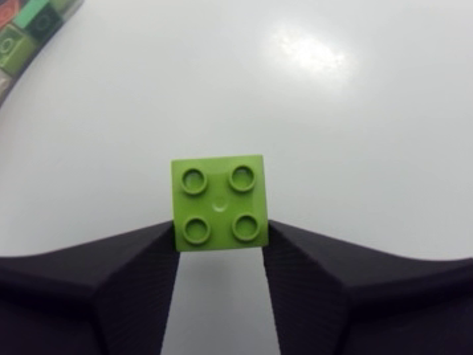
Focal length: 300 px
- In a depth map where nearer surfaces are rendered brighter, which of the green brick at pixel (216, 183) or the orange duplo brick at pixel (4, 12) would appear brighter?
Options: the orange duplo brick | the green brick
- the green brick
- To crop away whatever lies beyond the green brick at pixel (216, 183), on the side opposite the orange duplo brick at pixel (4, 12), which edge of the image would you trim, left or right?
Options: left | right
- right
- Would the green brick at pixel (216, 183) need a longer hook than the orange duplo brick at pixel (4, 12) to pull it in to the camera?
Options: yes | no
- no
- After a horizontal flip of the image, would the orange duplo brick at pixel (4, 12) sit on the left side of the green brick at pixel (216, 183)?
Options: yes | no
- no
